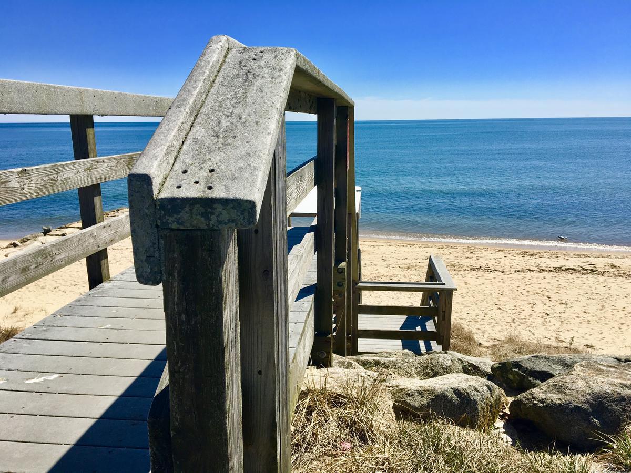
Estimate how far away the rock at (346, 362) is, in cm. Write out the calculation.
Endpoints: (332, 359), (364, 368)
True span: about 29.5 cm
Span in the image = sqrt((364 - 332)^2 + (368 - 359)^2) = 33 px
Focal length: about 480 px
Distance from the camera = focal length * true span / span in the image = 480 * 29.5 / 33 = 429.1 cm
